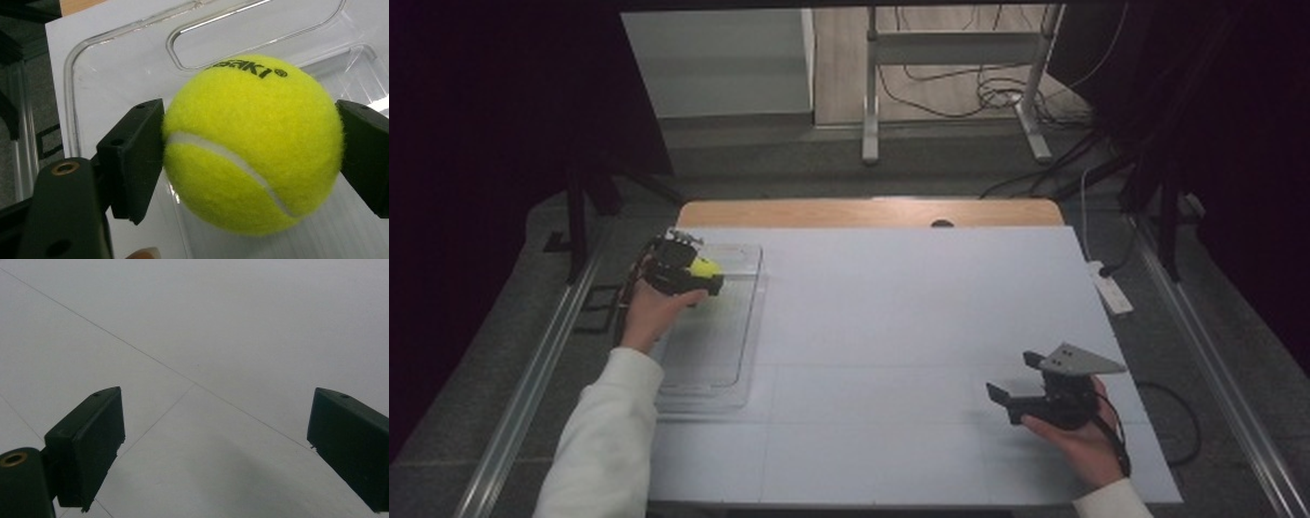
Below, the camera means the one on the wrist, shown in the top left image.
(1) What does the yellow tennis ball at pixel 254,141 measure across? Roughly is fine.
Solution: The yellow tennis ball at pixel 254,141: about 66 millimetres.
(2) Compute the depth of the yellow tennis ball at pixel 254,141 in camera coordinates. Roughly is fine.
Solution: I'd estimate 76 millimetres.
